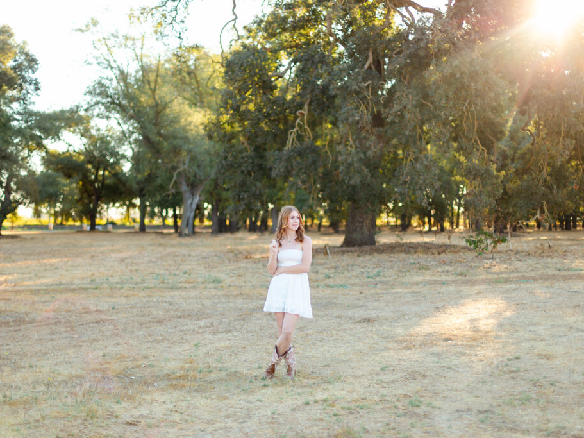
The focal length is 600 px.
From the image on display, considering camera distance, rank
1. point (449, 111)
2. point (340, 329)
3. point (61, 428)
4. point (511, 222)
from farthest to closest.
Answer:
1. point (511, 222)
2. point (449, 111)
3. point (340, 329)
4. point (61, 428)

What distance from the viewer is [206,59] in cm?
4411

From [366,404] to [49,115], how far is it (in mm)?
33156

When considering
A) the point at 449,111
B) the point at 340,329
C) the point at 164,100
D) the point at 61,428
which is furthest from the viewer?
the point at 164,100

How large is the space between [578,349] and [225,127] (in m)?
18.9

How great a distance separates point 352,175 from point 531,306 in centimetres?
988

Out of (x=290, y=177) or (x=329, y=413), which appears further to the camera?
(x=290, y=177)

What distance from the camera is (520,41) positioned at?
1865 cm

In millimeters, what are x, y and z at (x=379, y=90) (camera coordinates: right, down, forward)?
(3169, -4626, 21760)

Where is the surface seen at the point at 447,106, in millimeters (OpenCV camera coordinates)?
(4843, -3507, 18733)

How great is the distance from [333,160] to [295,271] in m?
16.9

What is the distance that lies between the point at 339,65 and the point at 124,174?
3837cm

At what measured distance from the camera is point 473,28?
1966 cm

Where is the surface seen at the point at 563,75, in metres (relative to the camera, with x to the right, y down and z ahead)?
(8.58, -4.54, 19.03)

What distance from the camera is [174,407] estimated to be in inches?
220

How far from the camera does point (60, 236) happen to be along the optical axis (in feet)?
149

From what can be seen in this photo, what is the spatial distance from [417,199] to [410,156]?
60.8 inches

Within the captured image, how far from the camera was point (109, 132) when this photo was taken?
4769 cm

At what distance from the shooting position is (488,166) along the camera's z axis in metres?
19.6

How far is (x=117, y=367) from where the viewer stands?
710 cm

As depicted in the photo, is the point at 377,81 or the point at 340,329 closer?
the point at 340,329

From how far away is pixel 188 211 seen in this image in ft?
155
